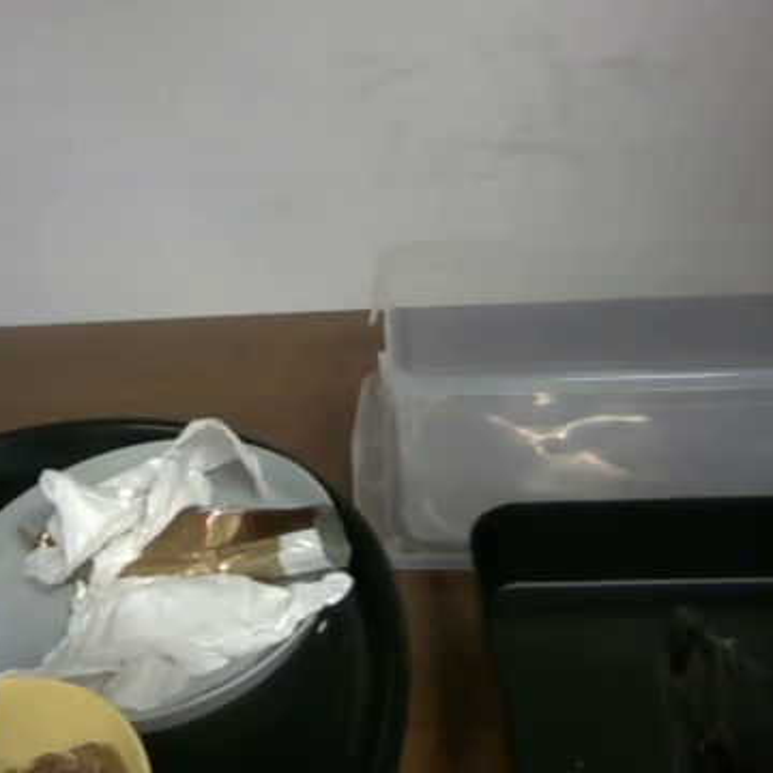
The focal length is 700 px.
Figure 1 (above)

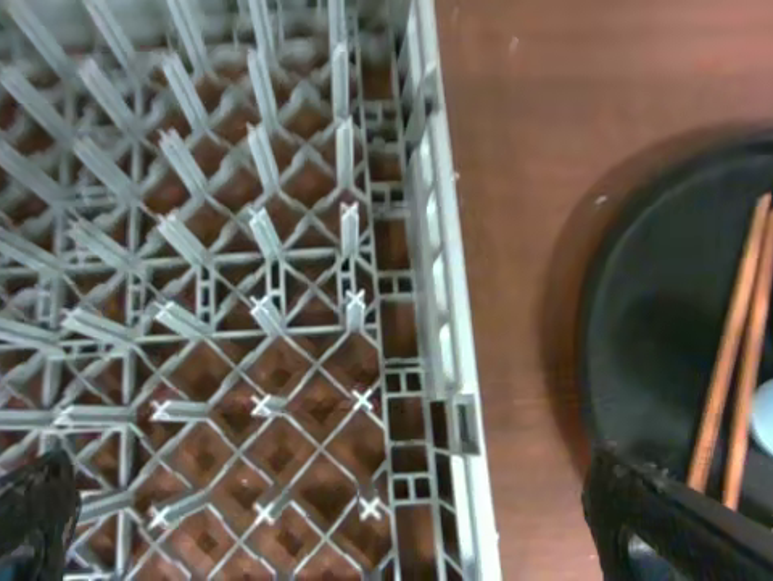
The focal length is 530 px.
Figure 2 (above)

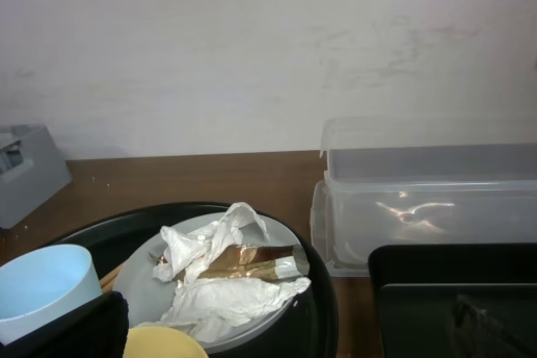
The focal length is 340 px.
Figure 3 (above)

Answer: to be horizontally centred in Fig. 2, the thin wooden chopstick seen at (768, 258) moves left.
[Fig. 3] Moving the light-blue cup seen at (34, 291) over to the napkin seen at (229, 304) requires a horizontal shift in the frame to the right.
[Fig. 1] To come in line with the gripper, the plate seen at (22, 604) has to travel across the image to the right.
